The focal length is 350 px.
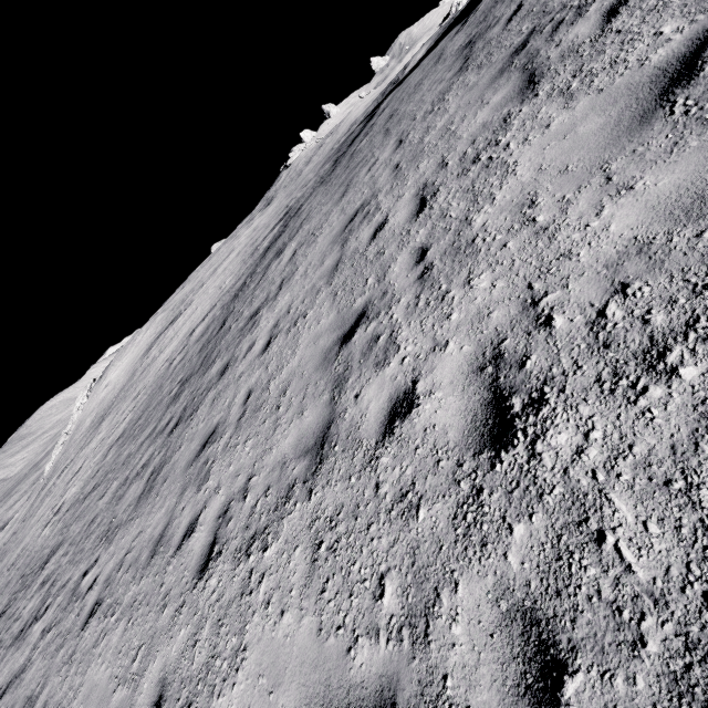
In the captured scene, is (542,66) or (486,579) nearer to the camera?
(486,579)

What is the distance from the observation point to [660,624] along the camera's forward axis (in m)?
1.52

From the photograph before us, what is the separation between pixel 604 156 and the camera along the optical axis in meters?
3.27

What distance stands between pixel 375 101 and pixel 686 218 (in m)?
27.0

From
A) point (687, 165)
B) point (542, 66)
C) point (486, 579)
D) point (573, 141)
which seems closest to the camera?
point (486, 579)

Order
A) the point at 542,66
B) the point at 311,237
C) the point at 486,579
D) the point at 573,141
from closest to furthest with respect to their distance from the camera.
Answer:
1. the point at 486,579
2. the point at 573,141
3. the point at 542,66
4. the point at 311,237

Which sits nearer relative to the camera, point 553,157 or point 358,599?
point 358,599

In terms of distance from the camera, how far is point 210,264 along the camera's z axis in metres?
35.4

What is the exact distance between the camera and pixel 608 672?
156 cm

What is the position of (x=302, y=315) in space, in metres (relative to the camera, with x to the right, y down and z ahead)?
(-1.02, -0.75, 7.00)

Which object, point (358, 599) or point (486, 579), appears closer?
point (486, 579)

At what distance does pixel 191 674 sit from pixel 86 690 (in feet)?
9.68

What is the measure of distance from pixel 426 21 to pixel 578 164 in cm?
8946

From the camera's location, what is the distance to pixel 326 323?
5.89 metres

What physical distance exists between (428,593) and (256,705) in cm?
182

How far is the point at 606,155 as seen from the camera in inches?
128

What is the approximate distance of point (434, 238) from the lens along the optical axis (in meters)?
4.76

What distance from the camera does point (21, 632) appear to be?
9.45 metres

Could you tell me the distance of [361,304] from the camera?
5.31 meters

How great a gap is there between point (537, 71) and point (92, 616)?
11589mm

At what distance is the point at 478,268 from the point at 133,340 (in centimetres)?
3887

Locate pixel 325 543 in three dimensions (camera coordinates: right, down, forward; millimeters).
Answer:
(-254, 1709, 3189)

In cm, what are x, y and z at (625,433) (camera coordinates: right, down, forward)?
(153, 45, 200)
